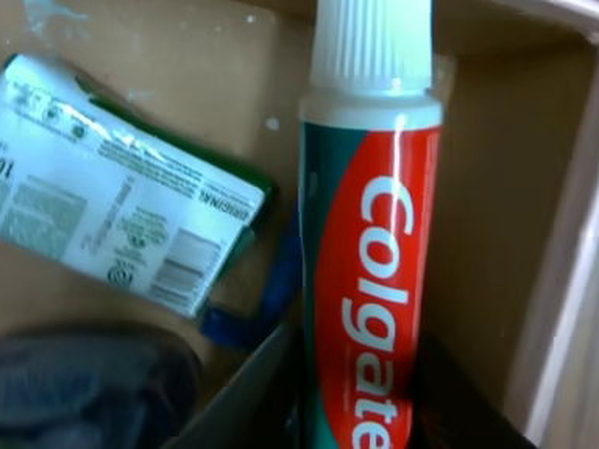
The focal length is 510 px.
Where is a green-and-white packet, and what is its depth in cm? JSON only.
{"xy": [97, 192], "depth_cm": 15.4}
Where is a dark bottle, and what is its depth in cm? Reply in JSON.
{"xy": [27, 387], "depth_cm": 14.4}
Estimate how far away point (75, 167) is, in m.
0.151
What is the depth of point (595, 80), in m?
0.112
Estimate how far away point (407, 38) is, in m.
0.067
